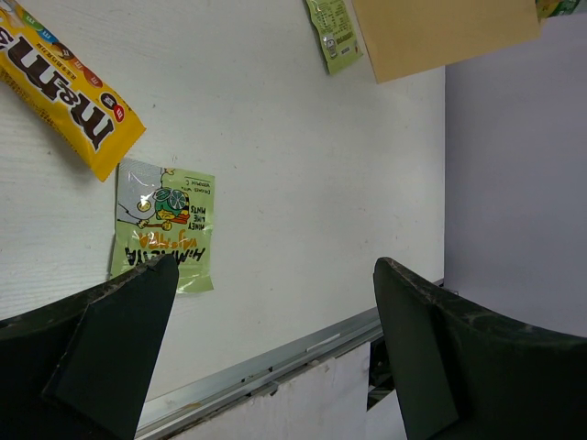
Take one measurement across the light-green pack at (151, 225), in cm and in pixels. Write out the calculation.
True span ≈ 8.6 cm
Endpoints: (115, 223), (212, 229)
Span in pixels = √((212 - 115)² + (229 - 223)²) = 97 px
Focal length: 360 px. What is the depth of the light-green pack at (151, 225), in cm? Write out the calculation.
Distance from the camera = focal length × true span / span in pixels = 360 × 8.6 / 97 = 31.9 cm
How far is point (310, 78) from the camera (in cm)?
43.9
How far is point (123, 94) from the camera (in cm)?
27.5
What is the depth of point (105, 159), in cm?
25.0
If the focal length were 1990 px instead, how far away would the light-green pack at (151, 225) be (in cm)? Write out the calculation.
Distance from the camera = focal length × true span / span in pixels = 1990 × 8.6 / 97 = 176.4 cm
